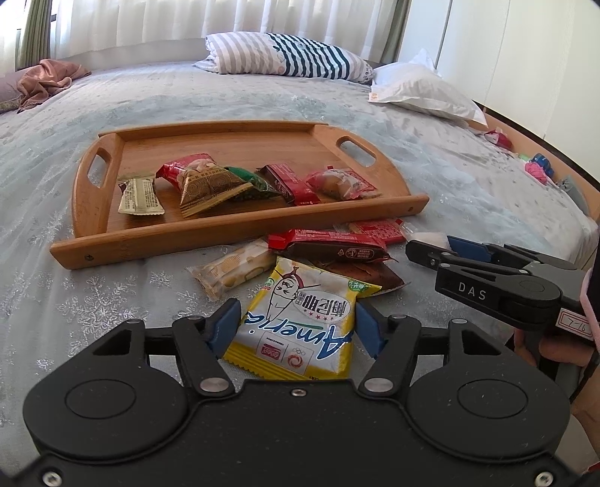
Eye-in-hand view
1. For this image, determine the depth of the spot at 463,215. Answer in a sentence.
The spot at 463,215 sits about 0.338 m away.
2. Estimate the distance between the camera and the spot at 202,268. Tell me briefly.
Around 0.185 m.
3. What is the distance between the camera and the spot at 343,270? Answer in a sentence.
Its depth is about 0.205 m.
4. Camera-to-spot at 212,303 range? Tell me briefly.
0.174 m from the camera.
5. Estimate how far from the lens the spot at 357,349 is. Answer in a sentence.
Its depth is about 0.164 m.
